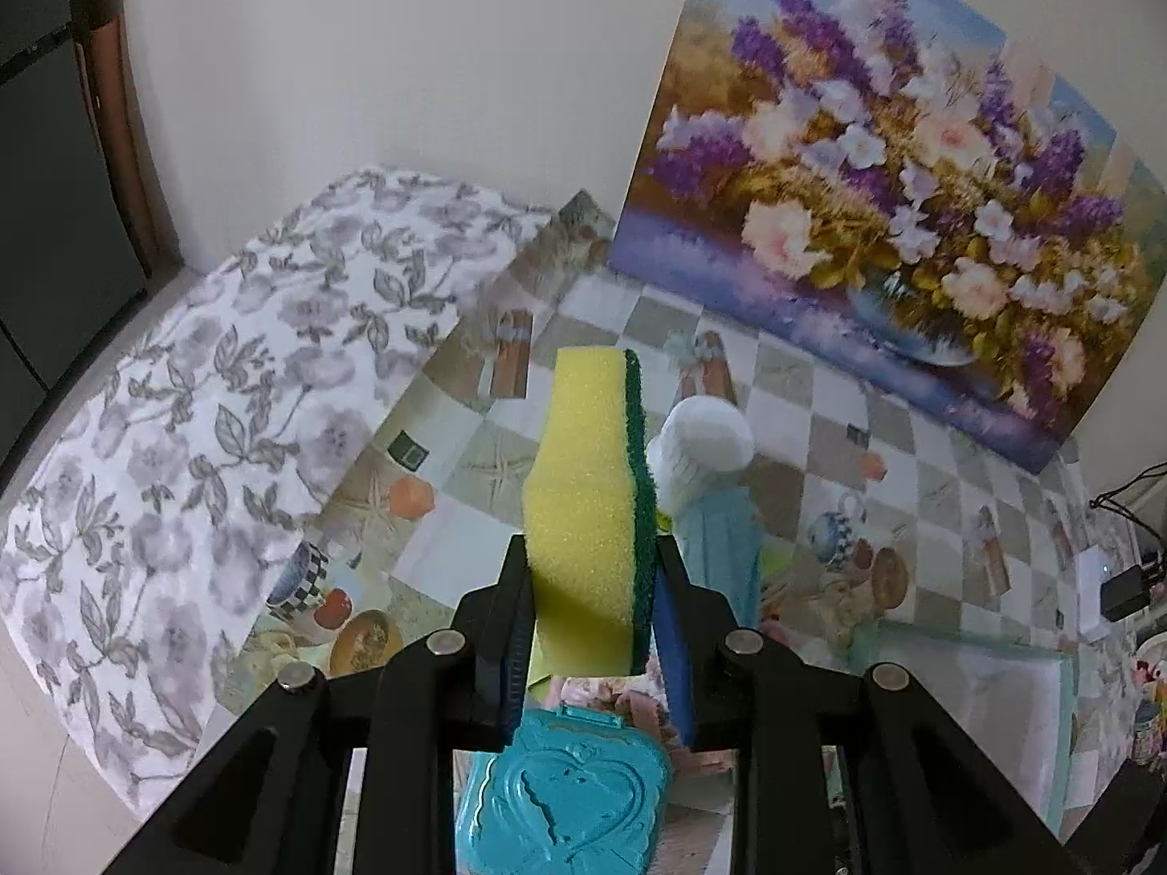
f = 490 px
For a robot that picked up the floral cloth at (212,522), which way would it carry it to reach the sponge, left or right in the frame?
Right.

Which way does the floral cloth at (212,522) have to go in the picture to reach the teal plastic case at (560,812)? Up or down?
Down.

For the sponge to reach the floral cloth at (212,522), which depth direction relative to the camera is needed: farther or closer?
Farther.

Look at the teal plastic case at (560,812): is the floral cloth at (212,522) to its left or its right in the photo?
Left.

